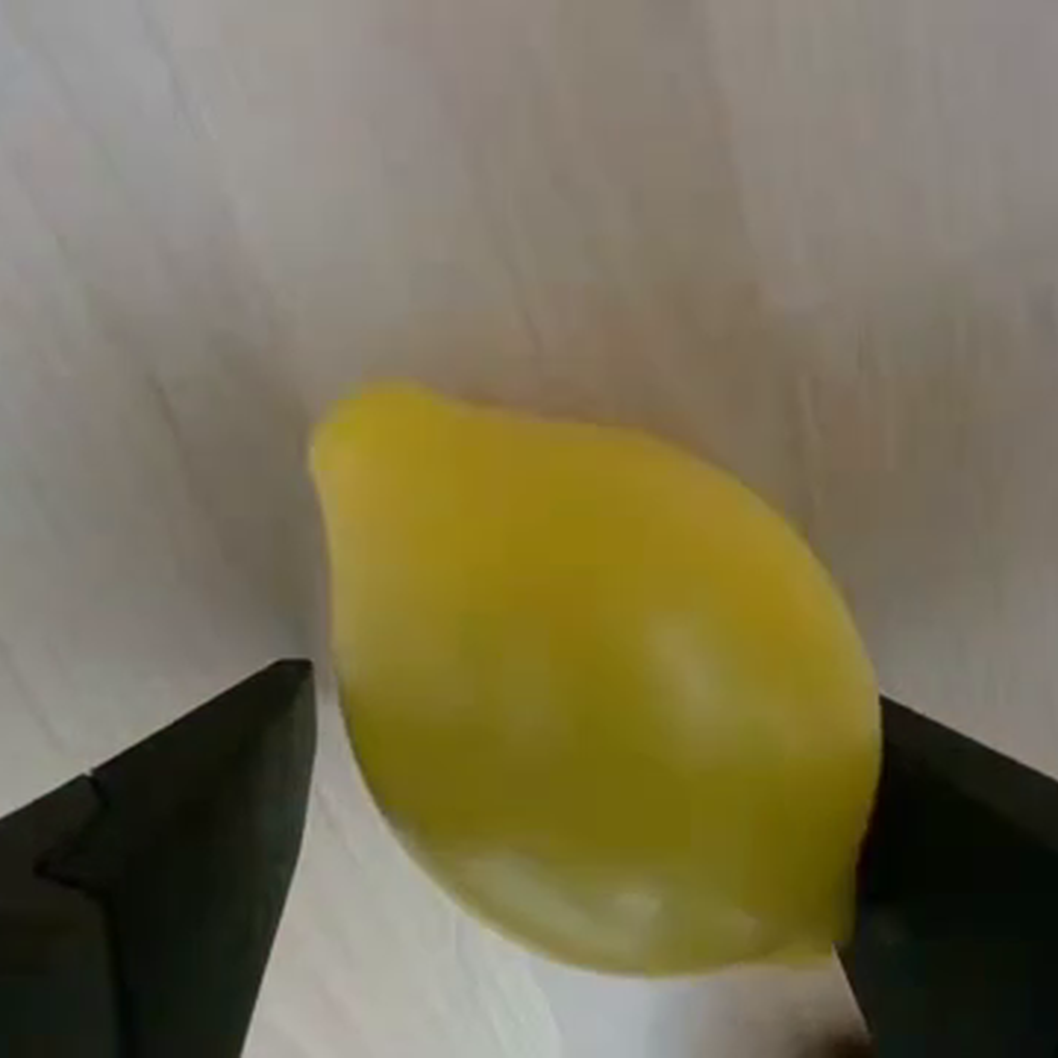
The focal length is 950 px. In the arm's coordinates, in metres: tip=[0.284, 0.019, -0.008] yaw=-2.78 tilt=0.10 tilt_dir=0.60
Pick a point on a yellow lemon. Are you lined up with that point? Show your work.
Yellow lemon: pixel (609, 689)
Where the gripper would land: (552, 703)
Gap right in the picture: about 0.005 m
Gap up in the picture: about 0.017 m
Picture right, in the arm's axes = (cos(yaw), sin(yaw)) = (cos(-2.78), sin(-2.78)) = (-0.935, -0.354)
Picture up, in the arm's axes = (-sin(yaw), cos(yaw)) = (0.354, -0.935)
Move = gap right * picture right + gap up * picture up = 0.005 * (-0.935, -0.354) + 0.017 * (0.354, -0.935) = (0.001, -0.018) m
Target = tip + move = (0.284, 0.019) + (0.001, -0.018) = (0.285, 0.001) m
Distance to move = sqrt(0.001^2 + (-0.018)^2) = 0.018 m
Lined up (within 0.02 m)? 0.018 < 0.02, so yes
